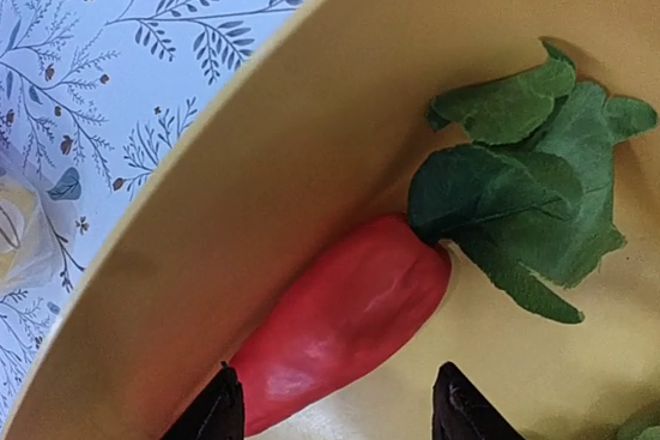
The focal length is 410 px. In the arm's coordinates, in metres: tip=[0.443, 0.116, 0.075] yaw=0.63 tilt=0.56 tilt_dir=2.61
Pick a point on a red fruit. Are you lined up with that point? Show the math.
Red fruit: pixel (375, 285)
Spot straight below the gripper: (355, 352)
Offset right in the image ≈ 0.007 m
Offset up in the image ≈ 0.021 m
Image right, in the arm's axes = (cos(yaw), sin(yaw)) = (cos(0.63), sin(0.63)) = (0.808, 0.589)
Image up, in the arm's axes = (-sin(yaw), cos(yaw)) = (-0.589, 0.808)
Move = offset right · image right + offset up · image up = 0.007 · (0.808, 0.589) + 0.021 · (-0.589, 0.808) = (-0.007, 0.021) m
Target = tip + move = (0.443, 0.116) + (-0.007, 0.021) = (0.436, 0.137) m
Length of the move = √((-0.007)² + 0.021²) = 0.022 m
Lined up (within 0.02 m)? 0.022 ≥ 0.02, so no
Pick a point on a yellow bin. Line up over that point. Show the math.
Yellow bin: pixel (312, 144)
Spot straight below the gripper: (355, 352)
Offset right in the image ≈ 0.003 m
Offset up in the image ≈ 0.056 m
Image right, in the arm's axes = (cos(yaw), sin(yaw)) = (cos(0.63), sin(0.63)) = (0.808, 0.589)
Image up, in the arm's axes = (-sin(yaw), cos(yaw)) = (-0.589, 0.808)
Move = offset right · image right + offset up · image up = 0.003 · (0.808, 0.589) + 0.056 · (-0.589, 0.808) = (-0.031, 0.047) m
Target = tip + move = (0.443, 0.116) + (-0.031, 0.047) = (0.412, 0.163) m
Length of the move = √((-0.031)² + 0.047²) = 0.056 m
Lined up before moving (within 0.02 m)? 0.056 ≥ 0.02, so no
